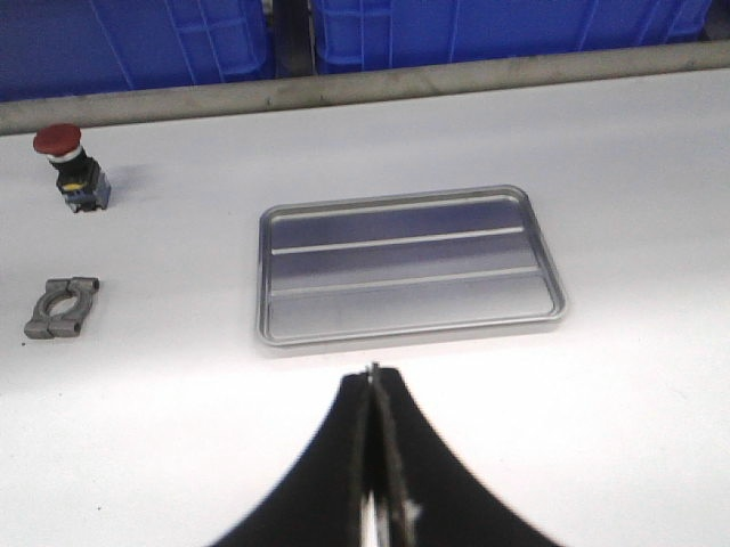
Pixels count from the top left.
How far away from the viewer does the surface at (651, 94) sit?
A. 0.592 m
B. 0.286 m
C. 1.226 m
A.
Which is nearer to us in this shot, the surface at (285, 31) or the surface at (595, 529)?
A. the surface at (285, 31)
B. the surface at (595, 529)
B.
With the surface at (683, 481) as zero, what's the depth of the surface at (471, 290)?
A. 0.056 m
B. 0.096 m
B.
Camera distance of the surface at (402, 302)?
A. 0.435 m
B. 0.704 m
A.
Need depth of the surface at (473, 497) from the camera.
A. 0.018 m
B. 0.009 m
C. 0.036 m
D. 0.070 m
D.
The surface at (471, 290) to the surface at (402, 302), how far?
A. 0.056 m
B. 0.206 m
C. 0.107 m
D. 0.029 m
A.
